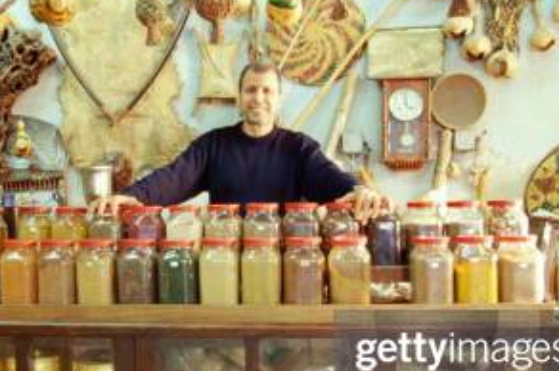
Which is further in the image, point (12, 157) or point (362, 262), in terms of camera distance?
point (12, 157)

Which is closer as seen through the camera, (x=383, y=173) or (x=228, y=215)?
(x=228, y=215)

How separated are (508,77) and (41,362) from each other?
2931 millimetres

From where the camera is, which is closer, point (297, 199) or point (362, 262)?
point (362, 262)

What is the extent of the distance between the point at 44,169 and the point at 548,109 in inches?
111

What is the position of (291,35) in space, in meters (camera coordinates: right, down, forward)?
(0.06, -0.83, 3.96)

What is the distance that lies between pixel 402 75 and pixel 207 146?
4.49 feet

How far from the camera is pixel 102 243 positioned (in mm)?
2086

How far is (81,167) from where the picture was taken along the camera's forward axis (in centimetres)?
393

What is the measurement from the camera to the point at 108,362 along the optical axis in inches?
81.9

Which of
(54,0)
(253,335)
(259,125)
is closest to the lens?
(253,335)

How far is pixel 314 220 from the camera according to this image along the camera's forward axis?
2.17 meters

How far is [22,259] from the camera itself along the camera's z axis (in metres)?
2.08

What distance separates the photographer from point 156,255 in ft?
6.93

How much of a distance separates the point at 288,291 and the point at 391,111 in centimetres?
207

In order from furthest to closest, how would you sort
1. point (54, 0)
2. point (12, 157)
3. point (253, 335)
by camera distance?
point (12, 157)
point (54, 0)
point (253, 335)

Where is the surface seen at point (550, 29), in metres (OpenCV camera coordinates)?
(1.46, -0.83, 3.94)

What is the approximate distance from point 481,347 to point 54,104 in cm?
290

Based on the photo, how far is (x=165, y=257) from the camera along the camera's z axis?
6.82 ft

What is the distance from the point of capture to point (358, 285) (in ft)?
6.71

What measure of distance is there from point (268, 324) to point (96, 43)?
99.5 inches

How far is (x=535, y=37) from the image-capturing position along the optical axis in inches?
152

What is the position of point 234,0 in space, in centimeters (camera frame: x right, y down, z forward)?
(-21, -82, 316)
